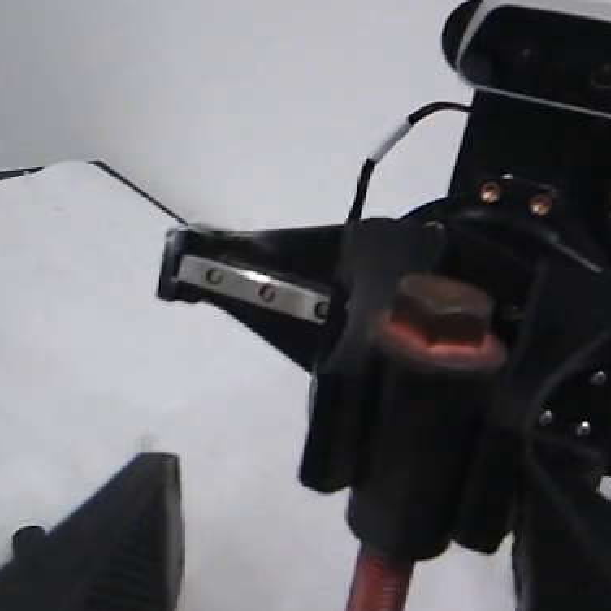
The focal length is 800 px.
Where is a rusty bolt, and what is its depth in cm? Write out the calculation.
Pixel: (446, 309)
Endpoints: (393, 301), (490, 320)
Size in the image = √((490 - 393)² + (320 - 301)²) = 99 px
Real size ≈ 1.6 cm
Depth = focal length · real size / size in the image = 800 · 1.6 / 99 = 12.9 cm
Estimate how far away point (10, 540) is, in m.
0.089
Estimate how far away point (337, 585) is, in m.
0.547
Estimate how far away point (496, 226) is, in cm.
19.2
